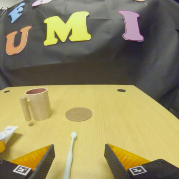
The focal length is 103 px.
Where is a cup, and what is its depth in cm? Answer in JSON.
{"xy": [37, 105], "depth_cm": 29.6}
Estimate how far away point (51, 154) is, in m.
0.121
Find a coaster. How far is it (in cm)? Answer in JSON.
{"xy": [78, 114], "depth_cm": 35.1}
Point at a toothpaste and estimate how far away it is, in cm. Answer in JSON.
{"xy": [5, 134], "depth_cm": 18.8}
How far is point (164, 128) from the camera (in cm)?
22.5
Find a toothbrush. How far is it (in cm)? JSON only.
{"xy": [68, 163], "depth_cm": 15.7}
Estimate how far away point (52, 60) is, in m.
0.692
